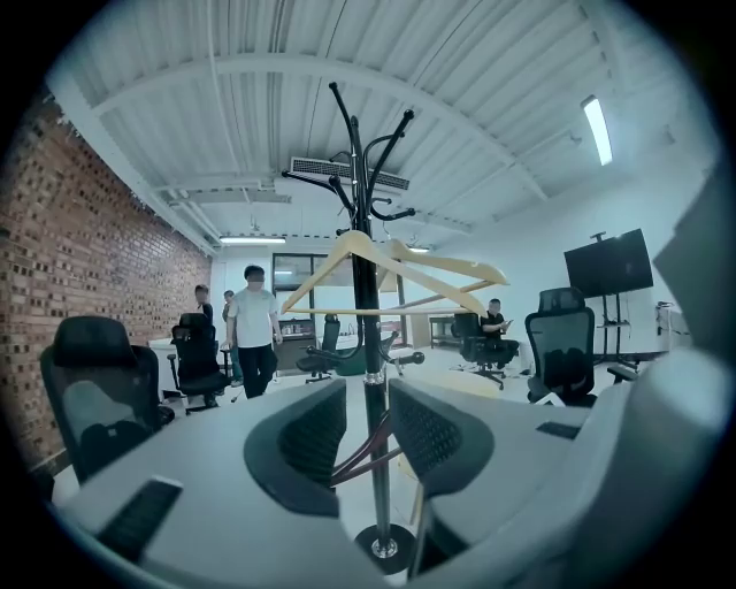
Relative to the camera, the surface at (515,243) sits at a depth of 4.08 metres.
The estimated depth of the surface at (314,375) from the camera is 3.20 metres.
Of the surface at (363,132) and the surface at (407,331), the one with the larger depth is the surface at (407,331).
